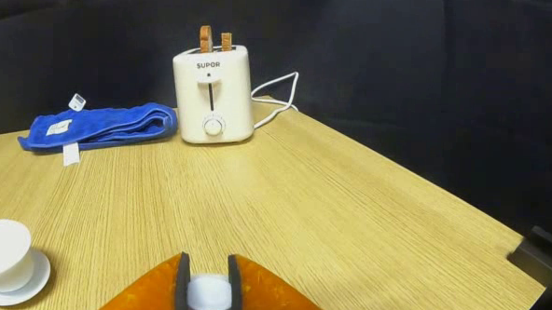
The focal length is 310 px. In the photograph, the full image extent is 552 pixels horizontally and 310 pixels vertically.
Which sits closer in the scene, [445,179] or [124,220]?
[124,220]

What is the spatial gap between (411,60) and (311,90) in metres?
0.317

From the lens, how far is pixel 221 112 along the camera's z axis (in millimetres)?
486

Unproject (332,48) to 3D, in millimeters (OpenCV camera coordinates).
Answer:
(180, -343, 817)

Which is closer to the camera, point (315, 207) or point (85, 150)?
point (315, 207)

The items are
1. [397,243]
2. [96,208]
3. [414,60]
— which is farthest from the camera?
[414,60]

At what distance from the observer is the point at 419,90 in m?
0.741

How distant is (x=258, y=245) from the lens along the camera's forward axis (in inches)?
10.74

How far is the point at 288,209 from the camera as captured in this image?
33.1 cm

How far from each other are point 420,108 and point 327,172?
50.7 cm

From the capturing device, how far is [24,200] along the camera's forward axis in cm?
29.8

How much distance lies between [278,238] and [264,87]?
602mm

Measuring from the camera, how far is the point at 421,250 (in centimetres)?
25.5

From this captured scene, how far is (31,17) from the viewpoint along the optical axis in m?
0.432

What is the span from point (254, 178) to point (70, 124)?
1.377ft

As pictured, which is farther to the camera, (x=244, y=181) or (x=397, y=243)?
(x=244, y=181)

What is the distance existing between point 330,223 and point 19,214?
1.242ft

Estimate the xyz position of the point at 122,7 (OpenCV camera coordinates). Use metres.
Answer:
(-0.330, -0.381, 0.530)

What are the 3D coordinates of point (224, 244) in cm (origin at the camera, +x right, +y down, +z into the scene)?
(-4.5, 9.8, 27.1)

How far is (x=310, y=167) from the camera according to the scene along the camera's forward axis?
43.2cm

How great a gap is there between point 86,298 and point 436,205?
382 mm

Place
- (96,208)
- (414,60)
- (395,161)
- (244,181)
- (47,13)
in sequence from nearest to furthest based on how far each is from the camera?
(96,208) < (244,181) < (47,13) < (414,60) < (395,161)

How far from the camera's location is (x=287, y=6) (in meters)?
0.703
